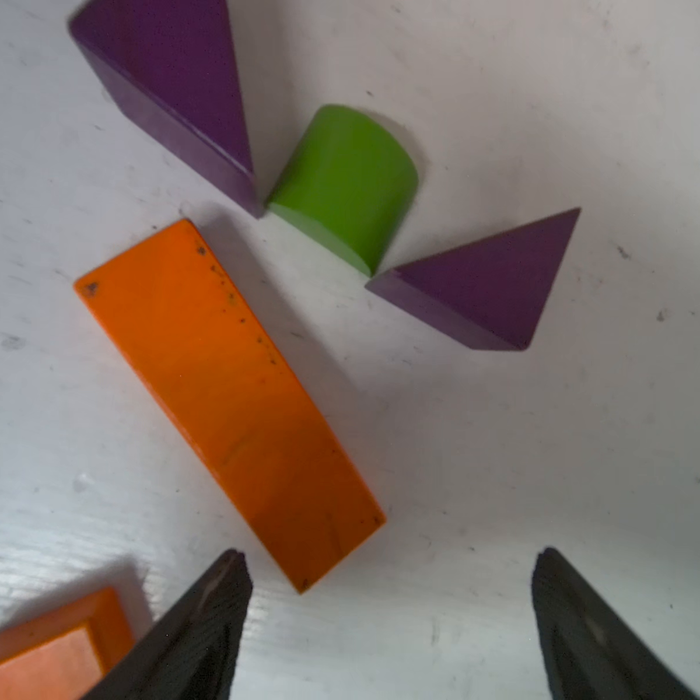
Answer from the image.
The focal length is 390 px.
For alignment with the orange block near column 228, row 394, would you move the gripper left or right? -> Left.
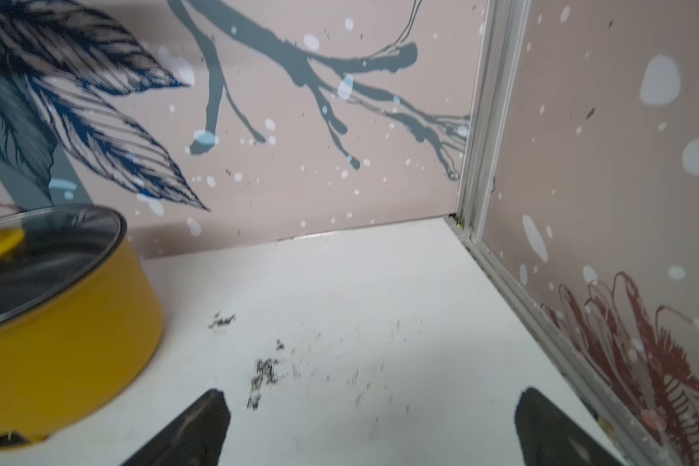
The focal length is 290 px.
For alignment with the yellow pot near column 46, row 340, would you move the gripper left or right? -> Left.
